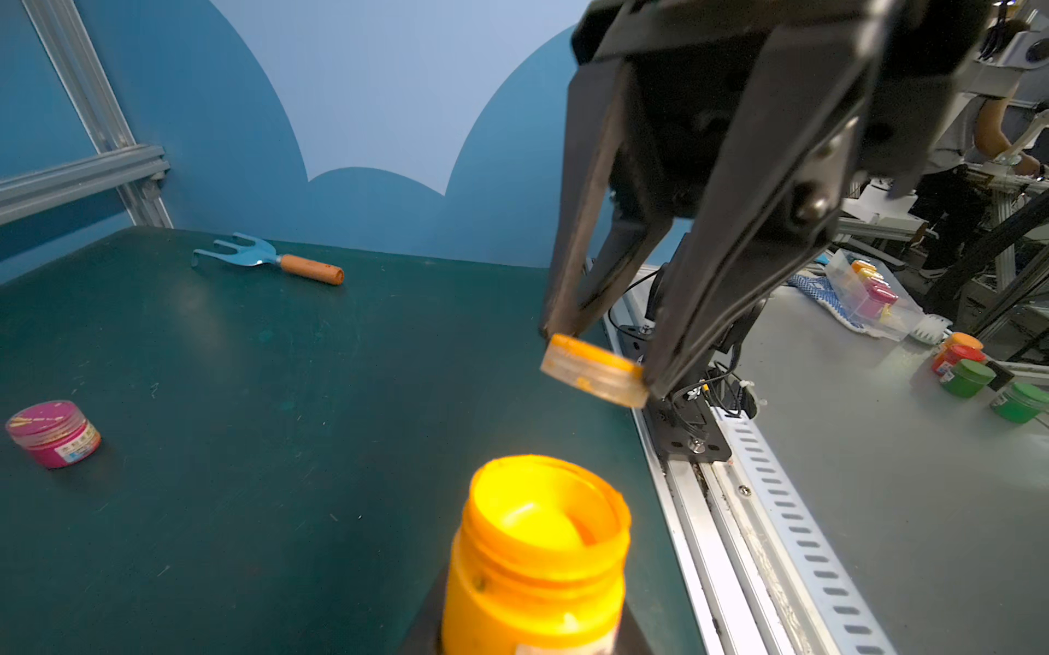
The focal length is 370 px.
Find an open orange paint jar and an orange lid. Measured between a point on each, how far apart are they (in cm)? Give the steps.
Open orange paint jar: pixel (540, 545), depth ≈ 6.2 cm
Orange lid: pixel (593, 371), depth ≈ 10.8 cm
Difference in the image plane ≈ 3.2 cm
Depth difference = 10.8 − 6.2 = 4.6 cm
Distance = √(difference in the image plane² + depth difference²) = √(3.2² + 4.6²) = 5.6 cm
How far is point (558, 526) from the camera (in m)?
0.07
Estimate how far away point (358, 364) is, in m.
0.38
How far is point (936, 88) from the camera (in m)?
0.08
